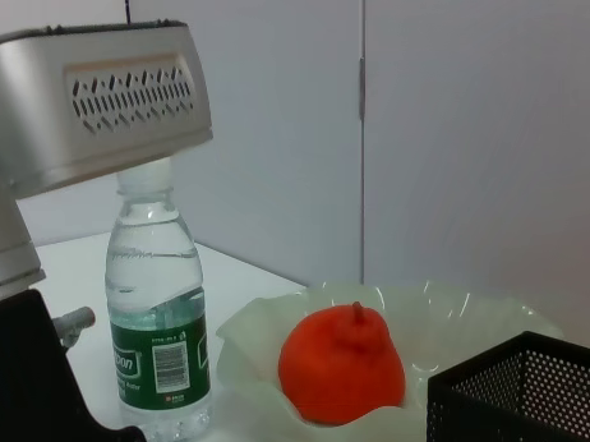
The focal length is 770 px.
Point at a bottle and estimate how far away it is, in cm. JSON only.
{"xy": [153, 280], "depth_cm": 45.1}
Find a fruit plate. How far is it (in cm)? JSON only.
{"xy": [439, 325], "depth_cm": 56.1}
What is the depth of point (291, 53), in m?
0.687
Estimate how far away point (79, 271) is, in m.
0.848
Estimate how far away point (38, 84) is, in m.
0.220
